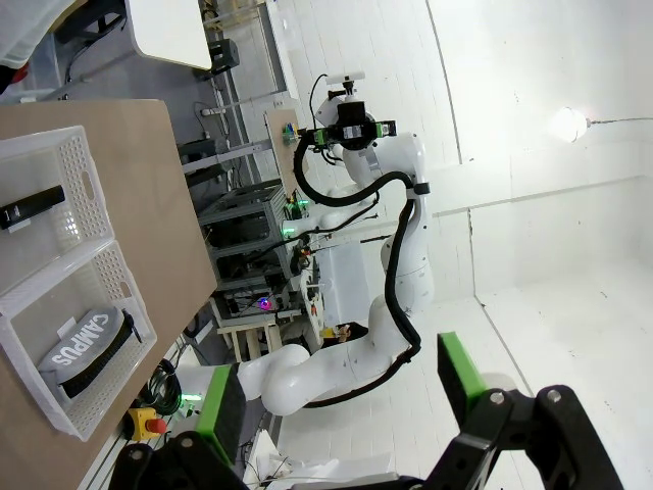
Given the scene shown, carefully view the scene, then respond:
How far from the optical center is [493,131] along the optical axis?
12.121 feet

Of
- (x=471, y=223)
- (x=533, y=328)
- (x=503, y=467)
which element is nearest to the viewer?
(x=503, y=467)

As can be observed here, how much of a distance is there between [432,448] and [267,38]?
358.5cm

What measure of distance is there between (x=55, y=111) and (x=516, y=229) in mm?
4515

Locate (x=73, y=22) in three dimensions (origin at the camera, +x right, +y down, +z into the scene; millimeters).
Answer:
(-1272, -1141, 1277)

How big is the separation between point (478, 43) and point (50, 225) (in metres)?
4.145

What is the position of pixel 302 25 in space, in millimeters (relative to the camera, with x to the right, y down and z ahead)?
(-273, -2408, 3445)

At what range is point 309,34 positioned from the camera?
3484 millimetres

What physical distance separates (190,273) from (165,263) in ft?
0.399

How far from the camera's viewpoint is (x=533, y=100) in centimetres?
349.4

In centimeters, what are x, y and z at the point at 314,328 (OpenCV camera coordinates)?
(-9.5, 54.6, 259.6)

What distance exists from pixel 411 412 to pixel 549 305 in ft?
7.041

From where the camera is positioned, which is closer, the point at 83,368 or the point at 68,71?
the point at 83,368

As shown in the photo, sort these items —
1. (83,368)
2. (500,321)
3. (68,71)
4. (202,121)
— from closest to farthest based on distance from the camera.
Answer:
(83,368)
(68,71)
(202,121)
(500,321)

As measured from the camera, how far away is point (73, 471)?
414mm

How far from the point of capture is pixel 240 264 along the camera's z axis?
2857 mm

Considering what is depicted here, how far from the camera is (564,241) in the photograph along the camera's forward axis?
13.328 feet

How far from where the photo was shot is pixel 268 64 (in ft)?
12.056

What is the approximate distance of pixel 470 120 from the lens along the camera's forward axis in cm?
368.4

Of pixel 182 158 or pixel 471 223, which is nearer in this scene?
pixel 182 158

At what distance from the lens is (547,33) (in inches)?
124.02

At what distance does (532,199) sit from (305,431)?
3.557 m

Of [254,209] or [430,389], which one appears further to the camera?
[430,389]
